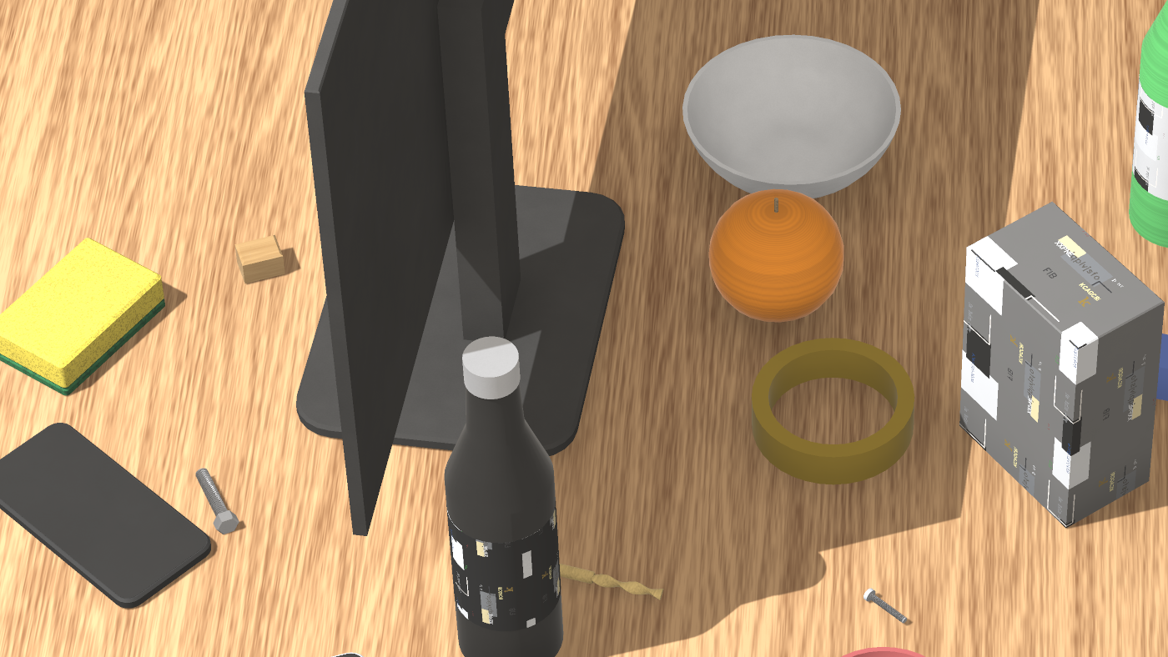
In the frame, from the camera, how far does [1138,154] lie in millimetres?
2656

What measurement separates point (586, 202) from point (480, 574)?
379 mm

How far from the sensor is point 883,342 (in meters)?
2.640

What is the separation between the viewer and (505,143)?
101.16 inches

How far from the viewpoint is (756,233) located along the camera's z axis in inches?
102.62

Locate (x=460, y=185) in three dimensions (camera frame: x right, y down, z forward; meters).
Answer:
(-0.072, -0.083, 2.545)

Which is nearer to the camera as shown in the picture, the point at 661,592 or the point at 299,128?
the point at 661,592

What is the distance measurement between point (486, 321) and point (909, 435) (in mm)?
263

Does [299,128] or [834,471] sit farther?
[299,128]

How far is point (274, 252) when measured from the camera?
2.685m

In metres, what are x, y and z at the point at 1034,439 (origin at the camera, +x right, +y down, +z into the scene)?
(0.259, 0.064, 2.515)

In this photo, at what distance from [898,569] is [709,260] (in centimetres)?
24.2

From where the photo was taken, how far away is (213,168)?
2765 millimetres

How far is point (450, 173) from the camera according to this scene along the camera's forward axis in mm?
2547

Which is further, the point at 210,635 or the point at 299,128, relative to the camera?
the point at 299,128

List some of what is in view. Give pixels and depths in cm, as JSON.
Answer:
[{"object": "bottle", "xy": [502, 517], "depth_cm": 237.2}, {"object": "monitor", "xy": [390, 227], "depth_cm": 238.2}]

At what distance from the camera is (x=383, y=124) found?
2.334 meters

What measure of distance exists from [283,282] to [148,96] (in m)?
0.195
